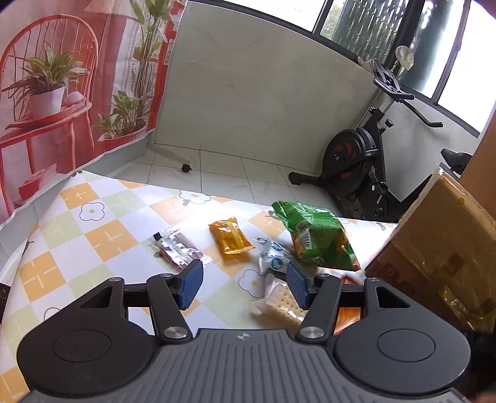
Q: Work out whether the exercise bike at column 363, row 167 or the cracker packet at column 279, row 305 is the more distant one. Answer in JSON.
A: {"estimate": "exercise bike"}
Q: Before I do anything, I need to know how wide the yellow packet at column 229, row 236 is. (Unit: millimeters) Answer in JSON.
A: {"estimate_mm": 38}
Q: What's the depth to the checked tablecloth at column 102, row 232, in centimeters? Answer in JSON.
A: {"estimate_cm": 25.6}
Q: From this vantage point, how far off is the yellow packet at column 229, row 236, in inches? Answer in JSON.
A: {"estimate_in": 12.3}
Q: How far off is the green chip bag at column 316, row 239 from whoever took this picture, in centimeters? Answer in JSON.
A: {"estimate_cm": 28.5}
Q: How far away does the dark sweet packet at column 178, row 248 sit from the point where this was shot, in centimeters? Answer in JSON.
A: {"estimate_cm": 27.7}
